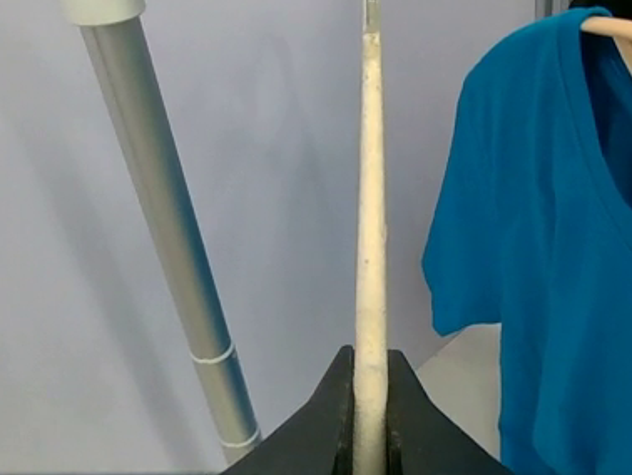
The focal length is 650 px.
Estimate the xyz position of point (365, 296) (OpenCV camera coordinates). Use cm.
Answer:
(1.0, 1.2, 13.6)

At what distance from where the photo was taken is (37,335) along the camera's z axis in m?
0.410

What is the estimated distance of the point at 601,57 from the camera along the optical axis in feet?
0.948

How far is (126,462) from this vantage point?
48.9 cm

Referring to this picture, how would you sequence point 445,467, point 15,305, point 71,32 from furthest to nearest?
1. point 15,305
2. point 71,32
3. point 445,467

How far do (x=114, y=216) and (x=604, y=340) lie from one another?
29.7 cm

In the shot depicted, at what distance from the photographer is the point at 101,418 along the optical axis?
0.461 m

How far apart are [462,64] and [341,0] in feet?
0.498

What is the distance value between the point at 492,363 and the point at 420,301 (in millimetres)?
114

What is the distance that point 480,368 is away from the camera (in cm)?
68.5

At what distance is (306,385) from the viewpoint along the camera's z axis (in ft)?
1.940

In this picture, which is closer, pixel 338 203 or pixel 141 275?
pixel 141 275

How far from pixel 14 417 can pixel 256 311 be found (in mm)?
182

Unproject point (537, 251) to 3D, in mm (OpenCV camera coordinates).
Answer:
(139, 9, 396)

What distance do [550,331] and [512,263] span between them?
0.057 metres

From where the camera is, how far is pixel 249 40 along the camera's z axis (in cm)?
43.2

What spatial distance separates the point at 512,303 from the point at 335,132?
18.6 centimetres

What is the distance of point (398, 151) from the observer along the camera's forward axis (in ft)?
1.832

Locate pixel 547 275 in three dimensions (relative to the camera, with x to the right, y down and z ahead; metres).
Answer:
(0.144, 0.023, 0.391)

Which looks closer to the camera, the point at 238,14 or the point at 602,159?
the point at 602,159

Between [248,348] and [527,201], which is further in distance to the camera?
[248,348]

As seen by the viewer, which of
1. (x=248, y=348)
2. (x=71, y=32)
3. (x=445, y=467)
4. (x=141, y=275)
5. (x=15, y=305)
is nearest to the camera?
(x=445, y=467)

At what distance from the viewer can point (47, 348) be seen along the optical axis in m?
0.417
